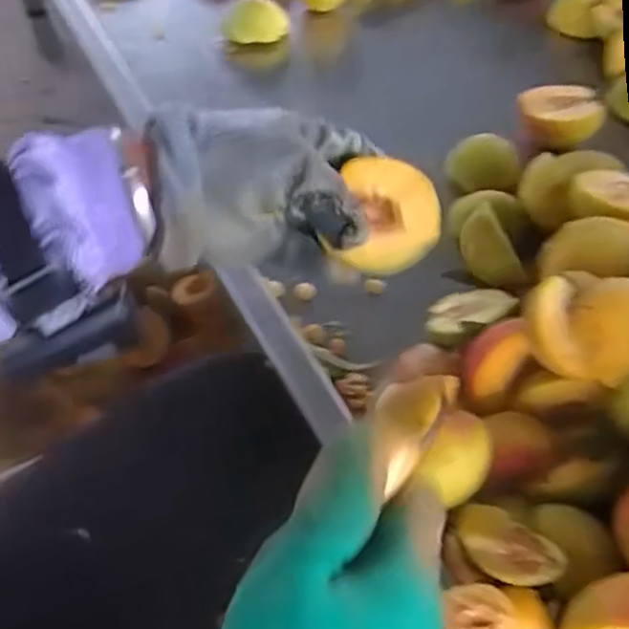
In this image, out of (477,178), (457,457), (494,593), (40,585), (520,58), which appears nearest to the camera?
(494,593)

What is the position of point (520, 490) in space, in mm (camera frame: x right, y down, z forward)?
(109, 93, 355)

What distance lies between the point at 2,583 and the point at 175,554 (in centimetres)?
9.2

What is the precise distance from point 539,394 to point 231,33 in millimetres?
488

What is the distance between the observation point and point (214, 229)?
33.3 centimetres

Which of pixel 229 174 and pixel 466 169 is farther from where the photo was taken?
pixel 466 169

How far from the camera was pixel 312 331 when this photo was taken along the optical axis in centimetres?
46.1

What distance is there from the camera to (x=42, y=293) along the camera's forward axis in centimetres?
31.2

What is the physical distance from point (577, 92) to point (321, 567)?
0.52 meters

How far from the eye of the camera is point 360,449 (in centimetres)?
22.8

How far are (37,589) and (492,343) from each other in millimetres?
290

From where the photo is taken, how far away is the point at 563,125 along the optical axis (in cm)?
55.5

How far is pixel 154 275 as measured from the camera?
838 mm

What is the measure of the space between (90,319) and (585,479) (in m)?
0.27

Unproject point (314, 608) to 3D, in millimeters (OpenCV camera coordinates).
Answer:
(0, 85, 194)

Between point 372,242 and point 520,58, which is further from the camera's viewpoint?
point 520,58

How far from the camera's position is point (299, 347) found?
0.43 m

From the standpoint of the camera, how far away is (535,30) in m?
0.73

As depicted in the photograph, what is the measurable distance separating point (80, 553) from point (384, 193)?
0.873 feet

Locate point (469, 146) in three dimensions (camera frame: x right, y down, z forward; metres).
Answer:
(0.129, -0.139, 0.558)

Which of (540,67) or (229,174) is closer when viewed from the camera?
(229,174)

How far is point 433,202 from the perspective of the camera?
1.220ft

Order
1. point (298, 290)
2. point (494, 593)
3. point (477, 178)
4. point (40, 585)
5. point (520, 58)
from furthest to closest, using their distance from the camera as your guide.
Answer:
point (520, 58) → point (477, 178) → point (298, 290) → point (40, 585) → point (494, 593)
